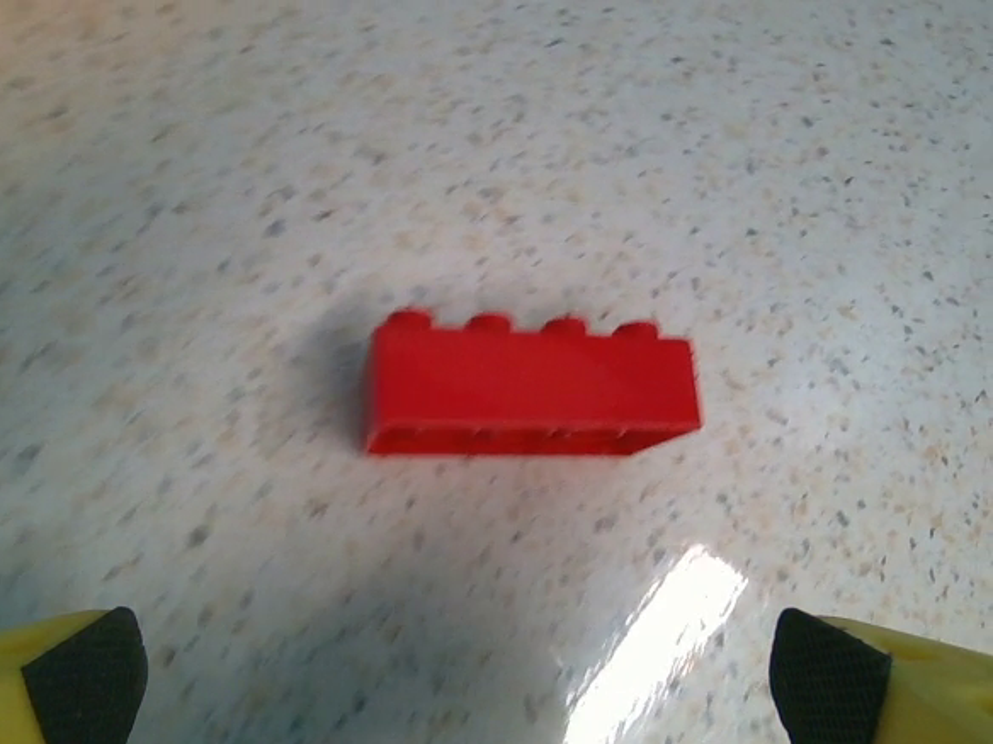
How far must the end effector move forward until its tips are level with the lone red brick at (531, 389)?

43 mm

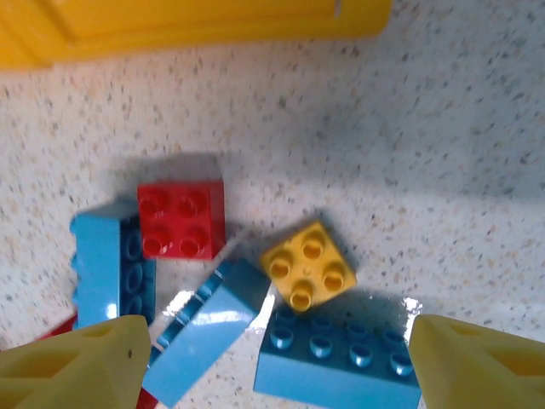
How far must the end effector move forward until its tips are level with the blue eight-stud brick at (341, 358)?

25 mm

